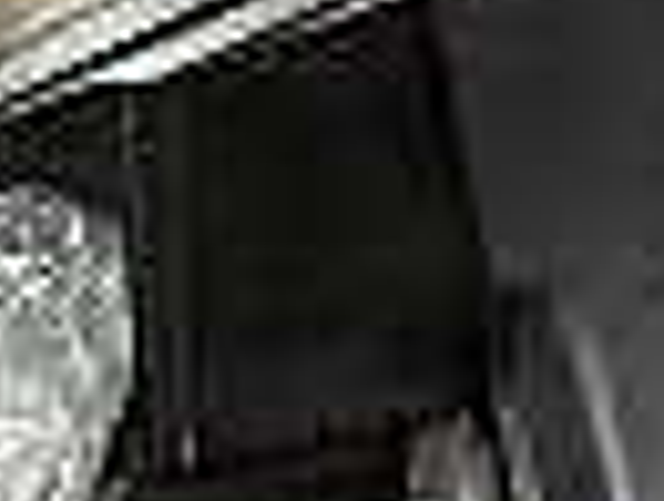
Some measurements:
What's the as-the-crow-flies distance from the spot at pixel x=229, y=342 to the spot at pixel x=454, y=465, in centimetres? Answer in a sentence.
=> The distance from the spot at pixel x=229, y=342 to the spot at pixel x=454, y=465 is 20 centimetres.
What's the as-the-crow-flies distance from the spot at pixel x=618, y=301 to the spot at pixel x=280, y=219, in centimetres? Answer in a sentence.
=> The distance from the spot at pixel x=618, y=301 to the spot at pixel x=280, y=219 is 19 centimetres.
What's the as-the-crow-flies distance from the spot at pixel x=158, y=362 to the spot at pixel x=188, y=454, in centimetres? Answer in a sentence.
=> The distance from the spot at pixel x=158, y=362 to the spot at pixel x=188, y=454 is 5 centimetres.
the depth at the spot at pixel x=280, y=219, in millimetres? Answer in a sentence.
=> From where the picture was taken, the spot at pixel x=280, y=219 is about 507 millimetres away.
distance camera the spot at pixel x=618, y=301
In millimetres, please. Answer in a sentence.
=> Looking through the camera, the spot at pixel x=618, y=301 is about 391 millimetres away.
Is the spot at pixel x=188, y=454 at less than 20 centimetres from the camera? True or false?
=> false
